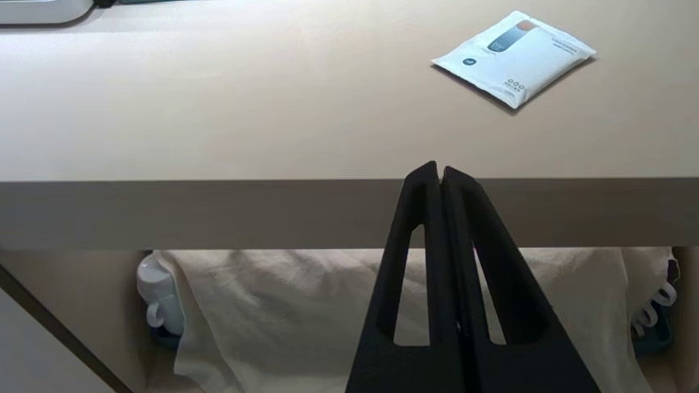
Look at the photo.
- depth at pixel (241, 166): 422 millimetres.
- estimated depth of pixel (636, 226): 426 millimetres.
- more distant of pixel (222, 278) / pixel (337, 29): Pixel (222, 278).
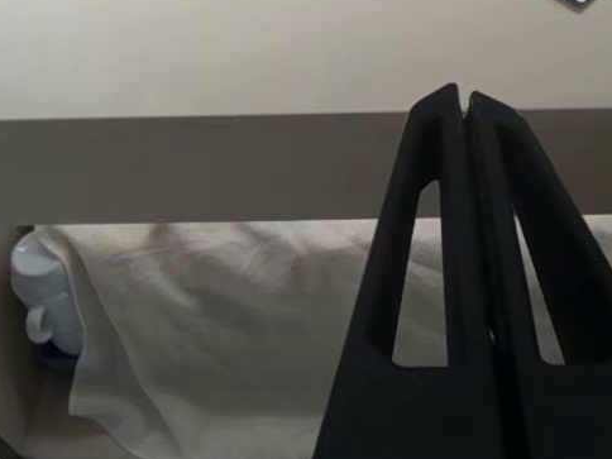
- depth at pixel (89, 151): 438 millimetres.
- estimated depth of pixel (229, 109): 410 millimetres.
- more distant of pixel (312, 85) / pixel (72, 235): Pixel (72, 235).
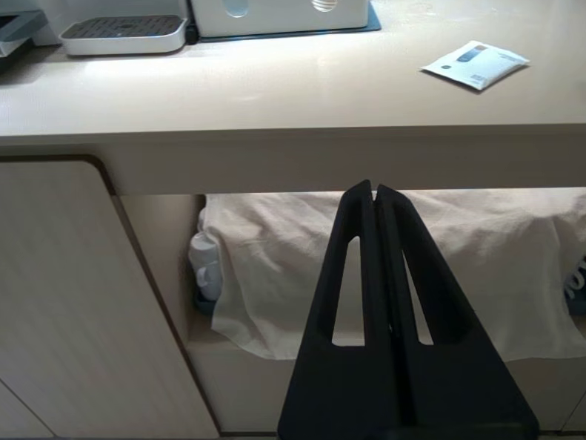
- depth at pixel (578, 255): 833 millimetres.
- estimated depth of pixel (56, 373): 991 millimetres.
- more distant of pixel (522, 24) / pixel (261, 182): Pixel (522, 24).
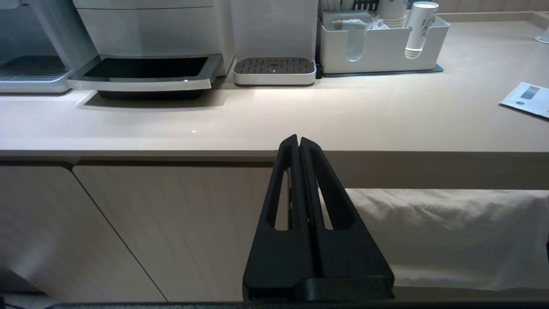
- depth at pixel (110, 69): 588 millimetres.
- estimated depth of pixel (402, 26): 628 millimetres.
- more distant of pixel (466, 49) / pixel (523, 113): Pixel (466, 49).
